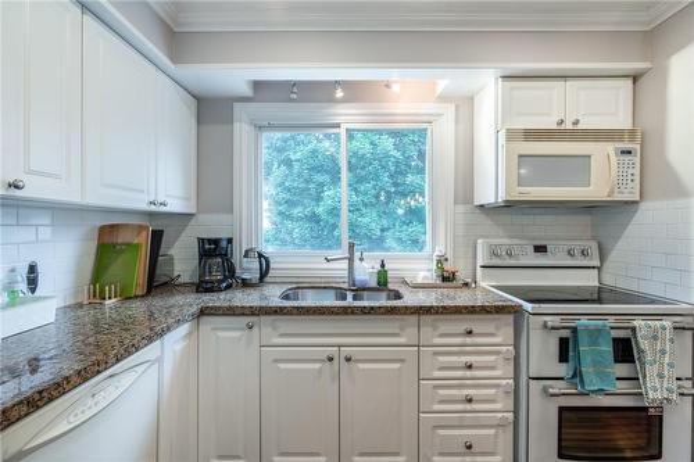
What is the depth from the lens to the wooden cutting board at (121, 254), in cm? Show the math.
Edges: (123, 223), (123, 298)
Physical size across the line of sight ≈ 38.6 cm
Apparent size = 298 - 223 = 75 px
Focal length ≈ 390 px
Depth = focal length * physical size / apparent size = 390 * 38.6 / 75 = 200.7 cm
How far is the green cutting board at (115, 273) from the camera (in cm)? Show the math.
Edges: (122, 243), (122, 297)
Physical size across the line of sight ≈ 27.4 cm
Apparent size = 297 - 243 = 54 px
Depth = focal length * physical size / apparent size = 390 * 27.4 / 54 = 197.9 cm
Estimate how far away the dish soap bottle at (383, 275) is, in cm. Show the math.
Edges: (382, 259), (382, 287)
Physical size across the line of sight ≈ 17.3 cm
Apparent size = 287 - 259 = 28 px
Depth = focal length * physical size / apparent size = 390 * 17.3 / 28 = 241.0 cm
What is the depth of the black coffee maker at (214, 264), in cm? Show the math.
Edges: (216, 237), (216, 291)
Physical size across the line of sight ≈ 30.9 cm
Apparent size = 291 - 237 = 54 px
Depth = focal length * physical size / apparent size = 390 * 30.9 / 54 = 223.2 cm
